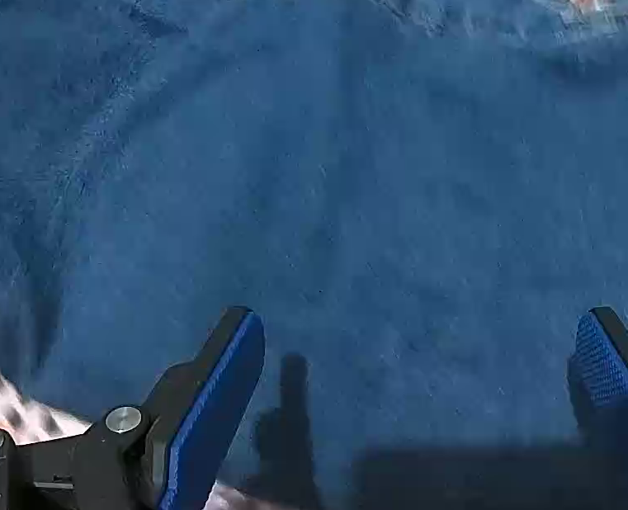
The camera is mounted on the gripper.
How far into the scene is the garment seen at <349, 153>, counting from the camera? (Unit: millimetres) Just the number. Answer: 173
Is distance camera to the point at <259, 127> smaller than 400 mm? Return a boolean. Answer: true
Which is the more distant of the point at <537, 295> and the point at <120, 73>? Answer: point at <120, 73>
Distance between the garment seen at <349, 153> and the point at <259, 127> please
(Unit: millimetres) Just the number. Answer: 35
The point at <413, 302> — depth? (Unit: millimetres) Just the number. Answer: 154
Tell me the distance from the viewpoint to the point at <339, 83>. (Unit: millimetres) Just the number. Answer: 180
